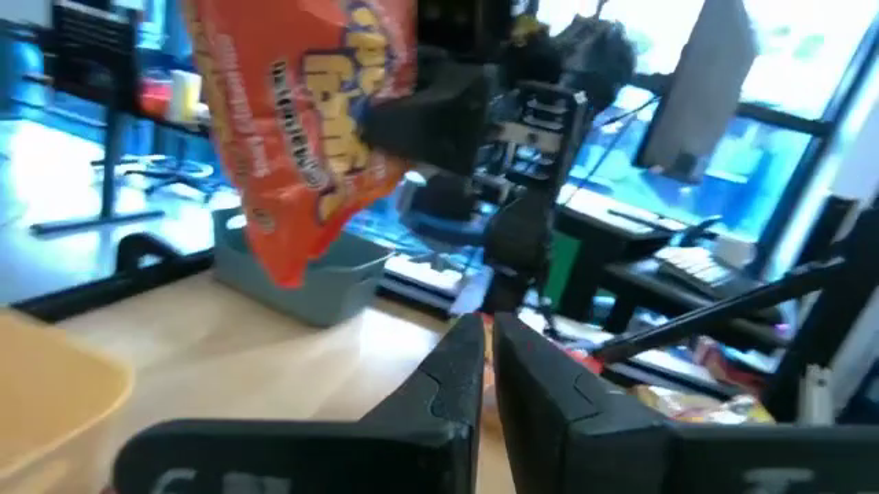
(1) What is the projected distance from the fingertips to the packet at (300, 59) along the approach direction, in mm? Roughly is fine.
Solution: 85
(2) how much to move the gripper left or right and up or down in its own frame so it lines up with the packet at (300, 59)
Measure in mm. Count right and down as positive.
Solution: -64, -66
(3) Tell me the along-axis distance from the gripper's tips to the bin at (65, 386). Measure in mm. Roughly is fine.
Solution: 119
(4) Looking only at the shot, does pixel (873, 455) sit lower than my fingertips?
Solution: yes
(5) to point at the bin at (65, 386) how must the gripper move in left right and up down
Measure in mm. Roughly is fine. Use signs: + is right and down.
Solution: -233, 108
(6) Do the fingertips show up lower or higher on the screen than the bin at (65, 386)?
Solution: higher
